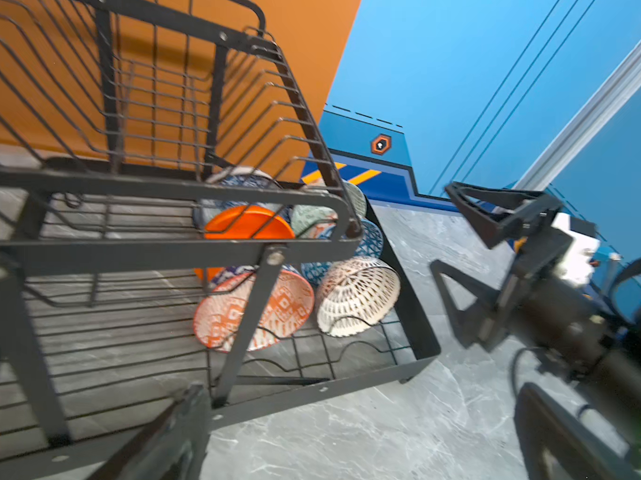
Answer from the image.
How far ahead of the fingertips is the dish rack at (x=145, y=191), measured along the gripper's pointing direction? Looks like 46 millimetres.
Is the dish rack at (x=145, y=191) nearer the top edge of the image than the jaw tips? Yes.
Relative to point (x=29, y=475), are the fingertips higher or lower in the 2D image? In the 2D image, the fingertips appear higher than point (x=29, y=475).
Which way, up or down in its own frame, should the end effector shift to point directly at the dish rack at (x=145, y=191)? It's up.
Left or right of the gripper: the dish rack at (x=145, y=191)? For the dish rack at (x=145, y=191), it's left.
